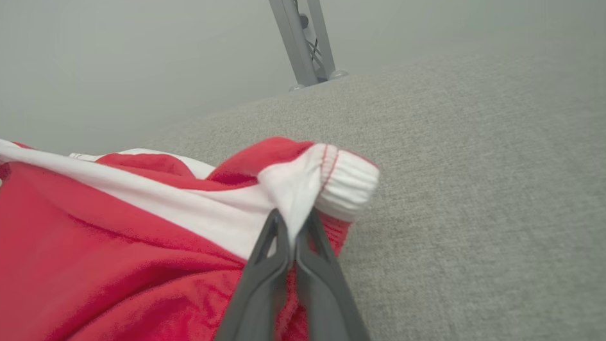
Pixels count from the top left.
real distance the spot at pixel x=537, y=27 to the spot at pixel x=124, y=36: 53.5 centimetres.
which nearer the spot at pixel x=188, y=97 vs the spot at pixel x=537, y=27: The spot at pixel x=537, y=27.
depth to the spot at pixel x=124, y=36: 48.5 centimetres.
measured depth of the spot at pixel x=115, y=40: 48.7 centimetres.
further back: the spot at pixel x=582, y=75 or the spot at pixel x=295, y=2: The spot at pixel x=295, y=2.
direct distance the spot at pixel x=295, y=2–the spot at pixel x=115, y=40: 29.5 centimetres.
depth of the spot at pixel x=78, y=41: 48.6 centimetres.
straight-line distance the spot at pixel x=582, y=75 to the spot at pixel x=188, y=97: 53.2 centimetres.
